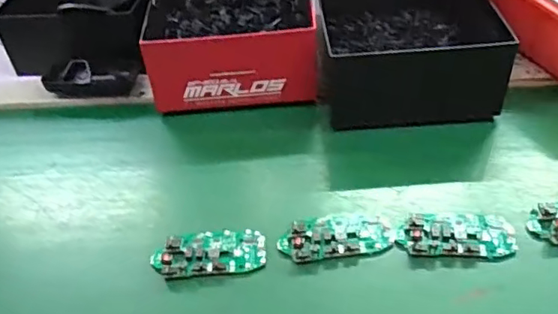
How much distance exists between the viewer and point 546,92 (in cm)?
61.7

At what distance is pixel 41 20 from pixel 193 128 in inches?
8.87

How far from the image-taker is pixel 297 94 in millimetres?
611

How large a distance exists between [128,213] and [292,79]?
0.747 feet

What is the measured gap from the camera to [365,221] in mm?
487

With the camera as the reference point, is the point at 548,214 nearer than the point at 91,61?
Yes

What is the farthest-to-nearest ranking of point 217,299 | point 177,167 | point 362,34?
point 362,34 > point 177,167 > point 217,299

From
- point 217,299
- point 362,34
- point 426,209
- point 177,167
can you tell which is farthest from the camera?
point 362,34

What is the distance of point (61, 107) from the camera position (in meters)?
0.666

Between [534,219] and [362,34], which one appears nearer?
[534,219]

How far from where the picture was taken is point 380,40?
70.0 cm

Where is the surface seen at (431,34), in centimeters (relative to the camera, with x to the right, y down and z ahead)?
(19.0, -15.3, 67.8)

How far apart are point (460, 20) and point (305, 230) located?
39.6 centimetres

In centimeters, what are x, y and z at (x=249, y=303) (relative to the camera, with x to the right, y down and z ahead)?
(-2.5, 12.0, 44.0)

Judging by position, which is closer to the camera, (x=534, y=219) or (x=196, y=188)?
(x=534, y=219)

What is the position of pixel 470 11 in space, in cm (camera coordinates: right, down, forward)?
(24.7, -18.7, 70.4)

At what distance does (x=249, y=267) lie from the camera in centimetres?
45.8

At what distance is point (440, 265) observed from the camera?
458 mm

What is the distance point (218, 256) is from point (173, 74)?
22.4 centimetres

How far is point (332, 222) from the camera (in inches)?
19.11

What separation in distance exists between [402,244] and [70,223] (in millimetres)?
312

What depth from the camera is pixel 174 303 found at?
0.451 metres

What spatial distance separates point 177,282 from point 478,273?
25.0 cm
